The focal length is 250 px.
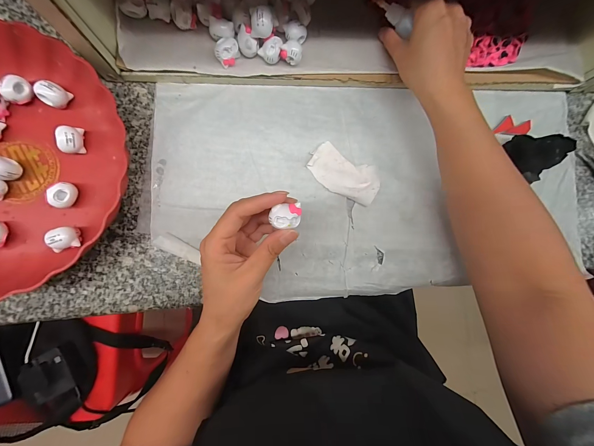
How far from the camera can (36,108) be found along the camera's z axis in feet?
0.860

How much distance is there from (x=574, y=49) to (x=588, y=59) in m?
0.020

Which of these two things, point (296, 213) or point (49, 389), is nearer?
point (296, 213)

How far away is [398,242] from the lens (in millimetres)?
297

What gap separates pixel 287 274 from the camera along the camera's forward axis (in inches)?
10.98

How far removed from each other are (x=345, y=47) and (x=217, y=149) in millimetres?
187

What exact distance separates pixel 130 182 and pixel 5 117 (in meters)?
0.133

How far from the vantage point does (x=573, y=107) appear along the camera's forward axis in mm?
332

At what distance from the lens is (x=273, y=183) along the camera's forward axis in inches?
11.13

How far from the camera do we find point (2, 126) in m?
0.251

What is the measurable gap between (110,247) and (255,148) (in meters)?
0.185

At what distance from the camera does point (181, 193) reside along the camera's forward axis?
0.268 m

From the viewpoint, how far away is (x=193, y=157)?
10.70 inches

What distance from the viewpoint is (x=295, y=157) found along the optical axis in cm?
28.7

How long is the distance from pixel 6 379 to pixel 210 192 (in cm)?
52.5

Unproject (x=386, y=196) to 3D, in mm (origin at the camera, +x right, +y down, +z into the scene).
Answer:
(105, -31, 297)

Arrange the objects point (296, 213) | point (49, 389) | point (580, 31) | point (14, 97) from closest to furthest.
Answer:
point (296, 213) → point (14, 97) → point (580, 31) → point (49, 389)

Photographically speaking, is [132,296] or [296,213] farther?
[132,296]

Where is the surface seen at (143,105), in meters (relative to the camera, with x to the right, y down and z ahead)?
(-0.167, -0.128, 0.276)

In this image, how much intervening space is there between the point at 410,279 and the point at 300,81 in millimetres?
259

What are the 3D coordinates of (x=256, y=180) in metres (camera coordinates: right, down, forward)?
(-0.045, -0.047, 0.281)

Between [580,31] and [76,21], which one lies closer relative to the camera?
[76,21]

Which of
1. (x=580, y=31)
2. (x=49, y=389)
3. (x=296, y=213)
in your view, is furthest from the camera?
(x=49, y=389)
